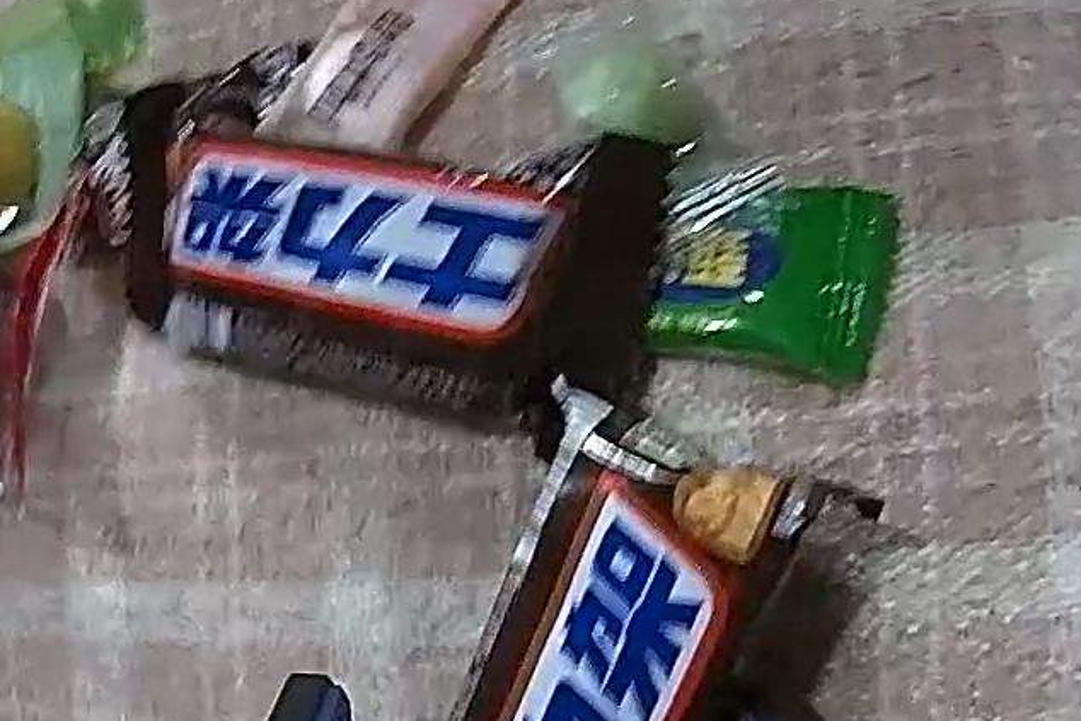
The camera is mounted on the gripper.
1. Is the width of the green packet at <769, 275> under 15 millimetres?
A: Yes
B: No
B
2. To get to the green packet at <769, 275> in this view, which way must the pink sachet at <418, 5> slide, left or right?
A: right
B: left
A
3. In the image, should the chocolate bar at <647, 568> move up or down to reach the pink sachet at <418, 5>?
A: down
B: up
B
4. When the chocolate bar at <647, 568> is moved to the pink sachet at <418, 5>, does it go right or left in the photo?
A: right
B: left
B
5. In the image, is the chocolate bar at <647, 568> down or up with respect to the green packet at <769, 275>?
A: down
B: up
A
